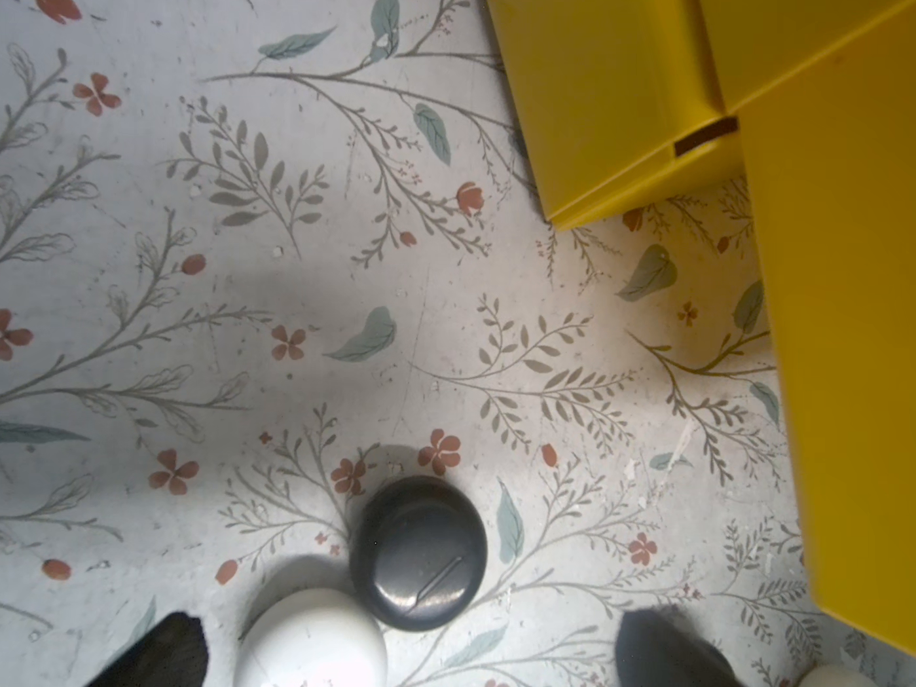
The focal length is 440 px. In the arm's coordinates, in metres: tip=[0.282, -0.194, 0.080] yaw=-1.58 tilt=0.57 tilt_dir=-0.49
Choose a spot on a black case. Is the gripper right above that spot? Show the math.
Black case: pixel (418, 552)
Where the gripper would land: (361, 555)
Gap right in the image ≈ 0.018 m
Gap up in the image ≈ 0.000 m
Image right, in the arm's axes = (cos(yaw), sin(yaw)) = (cos(-1.58), sin(-1.58)) = (-0.009, -1.000)
Image up, in the arm's axes = (-sin(yaw), cos(yaw)) = (1.000, -0.009)
Move = gap right × image right + gap up × image up = 0.018 × (-0.009, -1.000) + 0.000 × (1.000, -0.009) = (0.000, -0.018) m
Goal = tip + move = (0.282, -0.194) + (0.000, -0.018) = (0.282, -0.212) m
Length of the move = √(0.000² + (-0.018)²) = 0.018 m
Lined up (within 0.02 m)? 0.018 < 0.02, so yes
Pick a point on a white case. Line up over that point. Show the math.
White case: pixel (308, 675)
Where the gripper would land: (361, 555)
Gap right in the image ≈ -0.018 m
Gap up in the image ≈ -0.032 m
Image right, in the arm's axes = (cos(yaw), sin(yaw)) = (cos(-1.58), sin(-1.58)) = (-0.009, -1.000)
Image up, in the arm's axes = (-sin(yaw), cos(yaw)) = (1.000, -0.009)
Move = gap right × image right + gap up × image up = -0.018 × (-0.009, -1.000) + (-0.032) × (1.000, -0.009) = (-0.032, 0.018) m
Goal = tip + move = (0.282, -0.194) + (-0.032, 0.018) = (0.250, -0.176) m
Length of the move = √((-0.032)² + 0.018²) = 0.037 m
Lined up already (within 0.02 m)? 0.037 ≥ 0.02, so no
